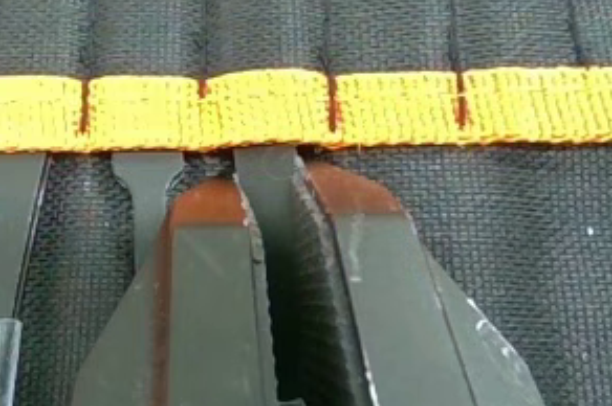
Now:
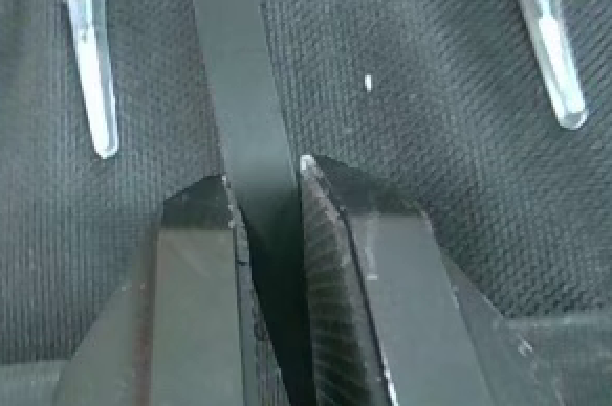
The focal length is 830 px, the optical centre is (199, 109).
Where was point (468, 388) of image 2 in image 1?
on the gripper
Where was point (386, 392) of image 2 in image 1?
on the gripper
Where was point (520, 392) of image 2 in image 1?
on the gripper
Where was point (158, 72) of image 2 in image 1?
out of view
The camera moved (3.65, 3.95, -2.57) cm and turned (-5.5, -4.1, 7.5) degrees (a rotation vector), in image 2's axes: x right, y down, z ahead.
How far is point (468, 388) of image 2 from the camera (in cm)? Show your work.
In image 1: it moves with the camera, so can't triangulate
Depth by eye ~ 6.1 cm
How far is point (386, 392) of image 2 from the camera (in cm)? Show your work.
In image 1: it moves with the camera, so can't triangulate
Depth by eye ~ 6.1 cm
